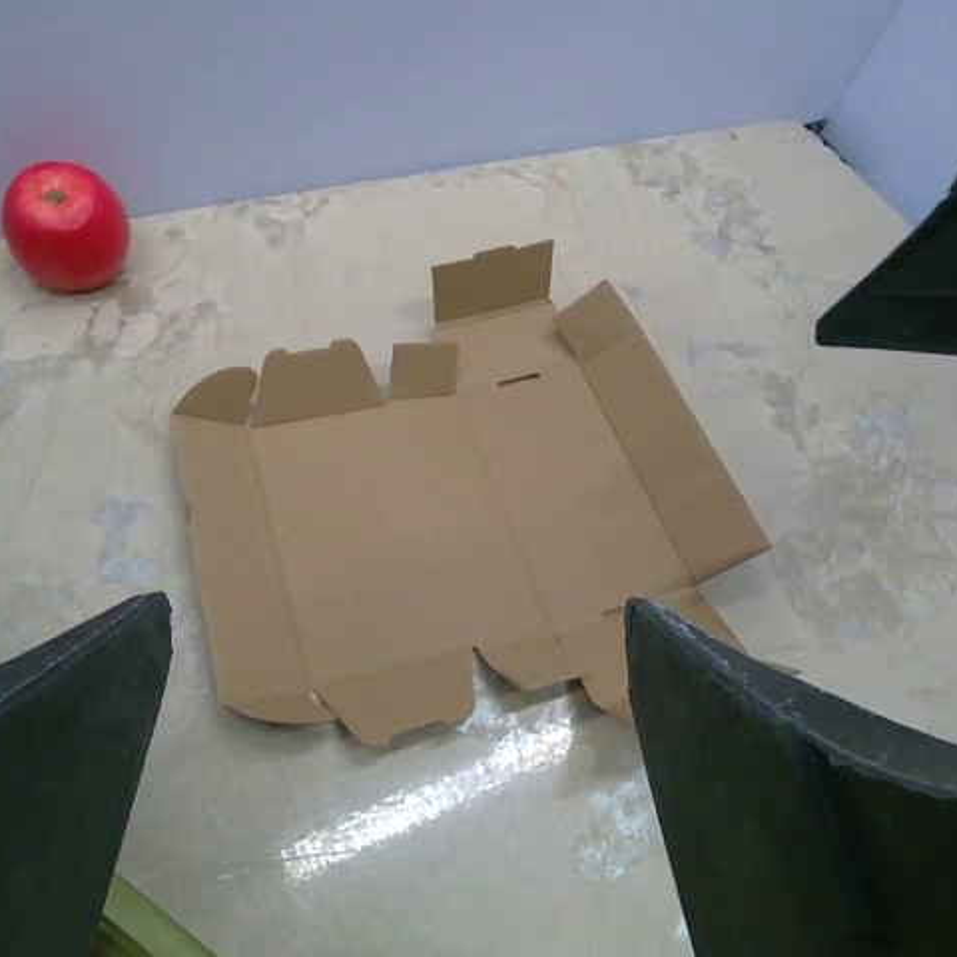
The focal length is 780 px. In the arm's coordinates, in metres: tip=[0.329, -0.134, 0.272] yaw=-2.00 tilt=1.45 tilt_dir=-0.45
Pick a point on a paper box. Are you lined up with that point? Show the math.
Paper box: at (537, 479)
Going straight down, the gripper lands at: (338, 854)
Error right in the image ~ 0.111 m
Error up in the image ~ 0.223 m
Image right, in the arm's axes = (cos(yaw), sin(yaw)) = (cos(-2.00), sin(-2.00)) = (-0.416, -0.909)
Image up, in the arm's axes = (-sin(yaw), cos(yaw)) = (0.909, -0.416)
Move = error right * image right + error up * image up = 0.111 * (-0.416, -0.909) + 0.223 * (0.909, -0.416) = (0.157, -0.194) m
New position = tip + move = (0.329, -0.134) + (0.157, -0.194) = (0.486, -0.328) m
Distance to move = sqrt(0.157**2 + (-0.194)**2) = 0.250 m
Lined up (within 0.02 m)? 0.250 >= 0.02, so no
